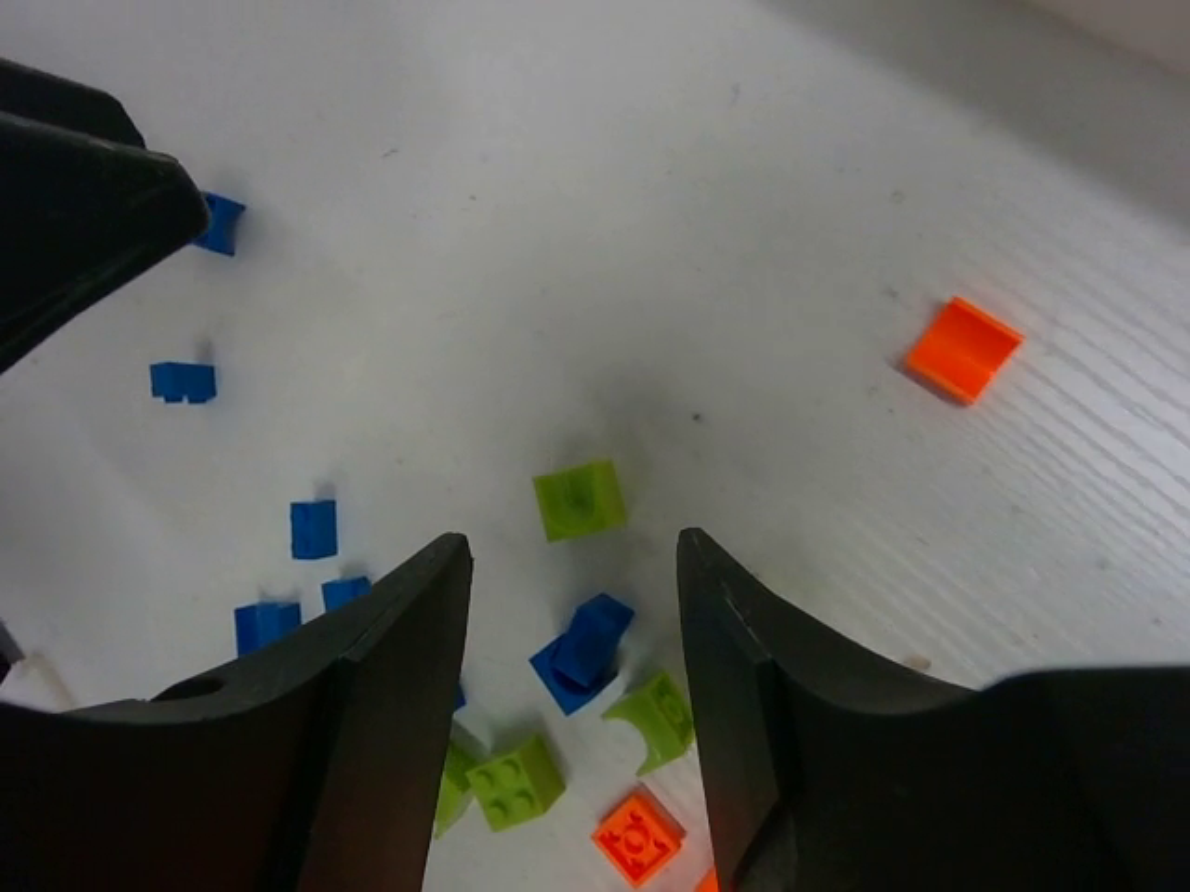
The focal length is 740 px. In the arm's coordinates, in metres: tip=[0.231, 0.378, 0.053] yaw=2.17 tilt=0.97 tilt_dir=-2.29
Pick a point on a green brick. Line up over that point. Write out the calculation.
Green brick: at (581, 500)
Spot straight below the gripper: (617, 537)
Error right in the image ≈ -0.006 m
Error up in the image ≈ 0.009 m
Image right, in the arm's axes = (cos(yaw), sin(yaw)) = (cos(2.17), sin(2.17)) = (-0.564, 0.826)
Image up, in the arm's axes = (-sin(yaw), cos(yaw)) = (-0.826, -0.564)
Move = error right × image right + error up × image up = -0.006 × (-0.564, 0.826) + 0.009 × (-0.826, -0.564) = (-0.004, -0.010) m
New position = tip + move = (0.231, 0.378) + (-0.004, -0.010) = (0.227, 0.368) m
Length of the move = √((-0.004)² + (-0.010)²) = 0.011 m
Lined up to begin with (within 0.02 m)? 0.011 < 0.02, so yes
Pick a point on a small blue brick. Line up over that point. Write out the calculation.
Small blue brick: at (311, 519)
Spot straight below the gripper: (617, 537)
Error right in the image ≈ -0.085 m
Error up in the image ≈ 0.005 m
Image right, in the arm's axes = (cos(yaw), sin(yaw)) = (cos(2.17), sin(2.17)) = (-0.564, 0.826)
Image up, in the arm's axes = (-sin(yaw), cos(yaw)) = (-0.826, -0.564)
Move = error right × image right + error up × image up = -0.085 × (-0.564, 0.826) + 0.005 × (-0.826, -0.564) = (0.044, -0.073) m
New position = tip + move = (0.231, 0.378) + (0.044, -0.073) = (0.275, 0.305) m
Length of the move = √(0.044² + (-0.073)²) = 0.085 m
Lined up to begin with (within 0.02 m)? 0.085 ≥ 0.02, so no
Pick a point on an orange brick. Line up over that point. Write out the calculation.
Orange brick: at (964, 348)
Spot straight below the gripper: (617, 537)
Error right in the image ≈ 0.076 m
Error up in the image ≈ 0.038 m
Image right, in the arm's axes = (cos(yaw), sin(yaw)) = (cos(2.17), sin(2.17)) = (-0.564, 0.826)
Image up, in the arm's axes = (-sin(yaw), cos(yaw)) = (-0.826, -0.564)
Move = error right × image right + error up × image up = 0.076 × (-0.564, 0.826) + 0.038 × (-0.826, -0.564) = (-0.074, 0.041) m
New position = tip + move = (0.231, 0.378) + (-0.074, 0.041) = (0.157, 0.419) m
Length of the move = √((-0.074)² + 0.041²) = 0.085 m
Lined up to begin with (within 0.02 m)? 0.085 ≥ 0.02, so no
